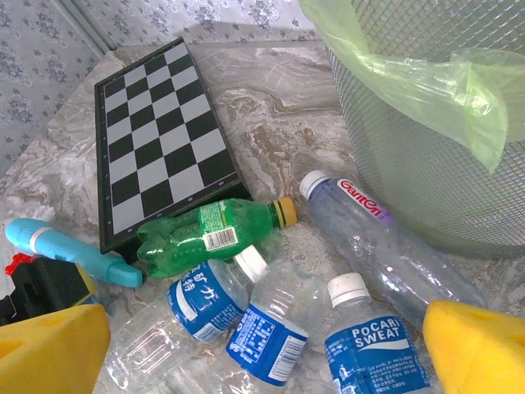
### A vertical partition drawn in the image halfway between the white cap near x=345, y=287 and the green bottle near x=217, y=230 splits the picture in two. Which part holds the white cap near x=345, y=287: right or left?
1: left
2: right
2: right

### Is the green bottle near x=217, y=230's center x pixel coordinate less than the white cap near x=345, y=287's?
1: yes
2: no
1: yes

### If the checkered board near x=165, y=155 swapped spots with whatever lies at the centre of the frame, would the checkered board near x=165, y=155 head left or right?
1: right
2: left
1: right

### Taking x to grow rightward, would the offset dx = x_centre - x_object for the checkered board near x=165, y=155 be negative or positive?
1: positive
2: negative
1: positive

